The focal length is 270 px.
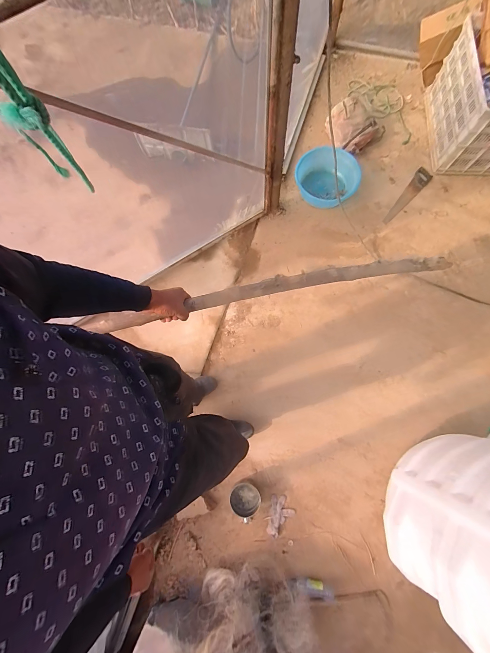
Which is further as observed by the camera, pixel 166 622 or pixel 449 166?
pixel 449 166

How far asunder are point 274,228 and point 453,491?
1.431 metres

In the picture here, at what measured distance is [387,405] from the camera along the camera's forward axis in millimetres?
1387

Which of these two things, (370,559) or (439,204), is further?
(439,204)

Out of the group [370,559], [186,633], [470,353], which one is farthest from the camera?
[470,353]

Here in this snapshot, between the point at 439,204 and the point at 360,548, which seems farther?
the point at 439,204

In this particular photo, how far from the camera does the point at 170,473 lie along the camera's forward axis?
1.532ft

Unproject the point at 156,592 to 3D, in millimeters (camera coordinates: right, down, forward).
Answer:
(-413, 1245, 1259)

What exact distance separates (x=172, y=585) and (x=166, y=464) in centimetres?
127.1

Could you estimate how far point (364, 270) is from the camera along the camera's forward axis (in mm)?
722

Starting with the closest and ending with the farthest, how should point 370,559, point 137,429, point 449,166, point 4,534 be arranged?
point 4,534 → point 137,429 → point 370,559 → point 449,166

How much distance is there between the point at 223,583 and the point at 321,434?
30.12 inches

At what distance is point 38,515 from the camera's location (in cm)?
20.1

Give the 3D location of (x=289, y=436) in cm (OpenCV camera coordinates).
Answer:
(22.6, 56.3, 137.4)

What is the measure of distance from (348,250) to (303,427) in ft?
3.334

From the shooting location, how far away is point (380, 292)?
1502mm

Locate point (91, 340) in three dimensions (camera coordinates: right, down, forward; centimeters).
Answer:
(-21.9, 2.0, 38.5)

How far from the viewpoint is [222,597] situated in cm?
111.3

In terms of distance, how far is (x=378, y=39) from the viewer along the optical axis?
5.776ft

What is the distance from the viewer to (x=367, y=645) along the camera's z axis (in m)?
1.214

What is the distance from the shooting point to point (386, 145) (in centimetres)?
165.4

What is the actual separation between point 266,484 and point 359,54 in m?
2.685

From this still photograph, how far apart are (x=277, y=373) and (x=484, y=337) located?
3.791ft
